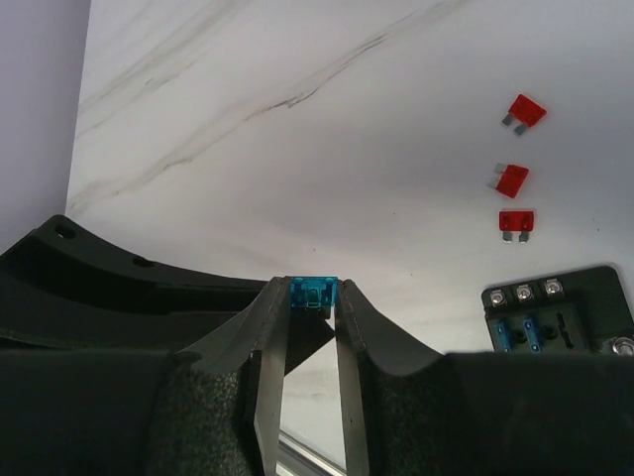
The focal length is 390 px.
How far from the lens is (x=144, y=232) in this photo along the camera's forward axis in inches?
17.74

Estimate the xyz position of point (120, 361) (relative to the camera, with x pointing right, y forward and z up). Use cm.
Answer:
(-1.7, 3.3, -1.0)

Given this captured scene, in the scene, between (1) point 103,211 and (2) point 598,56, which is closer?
(2) point 598,56

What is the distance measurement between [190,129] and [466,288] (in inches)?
12.28

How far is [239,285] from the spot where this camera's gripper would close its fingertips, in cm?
3.7

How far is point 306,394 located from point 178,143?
0.286 m

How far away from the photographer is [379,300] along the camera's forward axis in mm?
285

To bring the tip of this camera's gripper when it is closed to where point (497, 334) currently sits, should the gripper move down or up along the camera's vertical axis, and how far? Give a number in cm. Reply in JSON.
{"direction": "down", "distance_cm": 3.6}

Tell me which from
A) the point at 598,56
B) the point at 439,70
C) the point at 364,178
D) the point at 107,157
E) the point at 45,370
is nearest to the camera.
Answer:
the point at 45,370

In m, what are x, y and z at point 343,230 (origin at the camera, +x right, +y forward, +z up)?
(0.018, 0.302, 0.008)

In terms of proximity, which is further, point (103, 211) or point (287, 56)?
point (103, 211)

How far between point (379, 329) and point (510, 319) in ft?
0.522

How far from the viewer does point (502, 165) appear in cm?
24.0

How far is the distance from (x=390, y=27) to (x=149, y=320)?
25.7cm

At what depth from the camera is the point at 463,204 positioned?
0.253 metres

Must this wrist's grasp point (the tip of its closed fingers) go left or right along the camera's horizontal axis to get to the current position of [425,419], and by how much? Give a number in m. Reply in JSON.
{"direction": "right", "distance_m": 0.016}

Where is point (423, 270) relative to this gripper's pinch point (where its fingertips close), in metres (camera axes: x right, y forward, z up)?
(0.077, 0.119, -0.002)

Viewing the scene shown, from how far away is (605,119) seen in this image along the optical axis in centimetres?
21.1

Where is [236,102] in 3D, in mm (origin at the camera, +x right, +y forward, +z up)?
(-79, 367, 130)

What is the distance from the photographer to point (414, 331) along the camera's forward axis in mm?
271

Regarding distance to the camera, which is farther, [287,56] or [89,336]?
[287,56]

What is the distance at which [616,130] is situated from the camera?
0.684 ft

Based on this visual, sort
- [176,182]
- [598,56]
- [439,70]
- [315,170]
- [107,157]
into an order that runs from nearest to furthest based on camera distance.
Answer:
[598,56] < [439,70] < [315,170] < [176,182] < [107,157]

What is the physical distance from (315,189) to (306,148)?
3.6 cm

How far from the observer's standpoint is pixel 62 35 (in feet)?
1.767

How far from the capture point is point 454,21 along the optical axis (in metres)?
0.256

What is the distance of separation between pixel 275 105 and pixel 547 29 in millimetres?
207
